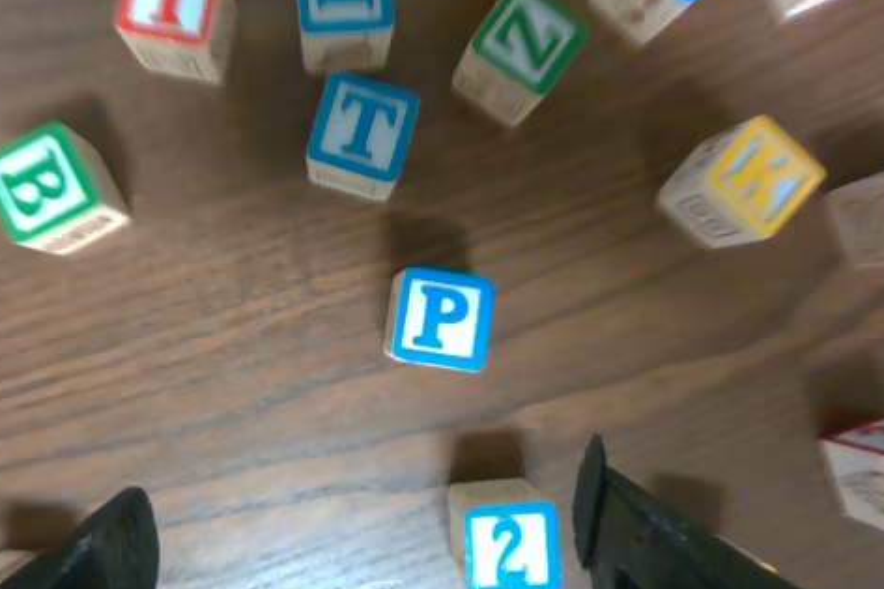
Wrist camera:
If the blue-lettered cube near (367, 118) were pushed directly away from the yellow-sided cube near (748, 176), would it move to the left or right in the image?
Answer: left
If the image were rotated 180 degrees in its own plane, which side of the blue-lettered cube near (367, 118) would the yellow-sided cube near (748, 176) be on, left or right?
Answer: left
